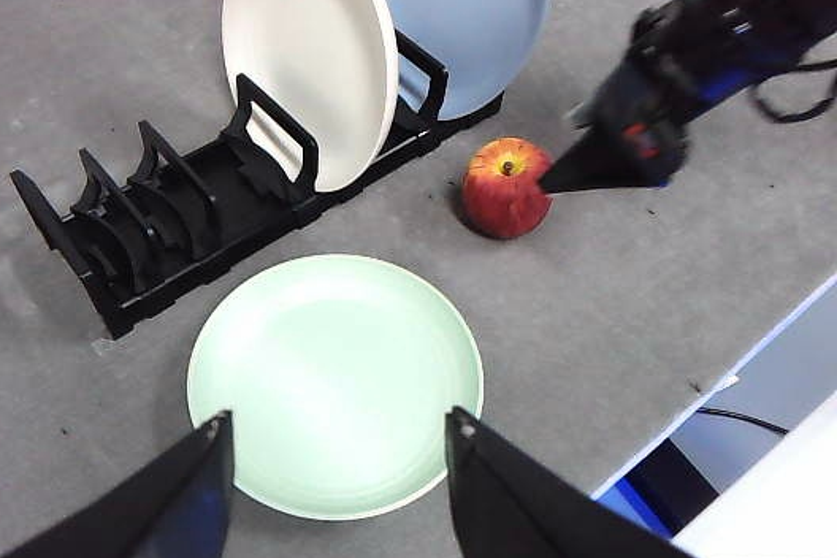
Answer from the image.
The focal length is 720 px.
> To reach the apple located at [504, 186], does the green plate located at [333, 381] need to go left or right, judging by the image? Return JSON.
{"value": "right"}
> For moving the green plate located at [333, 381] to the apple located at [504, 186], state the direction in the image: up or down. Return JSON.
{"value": "up"}
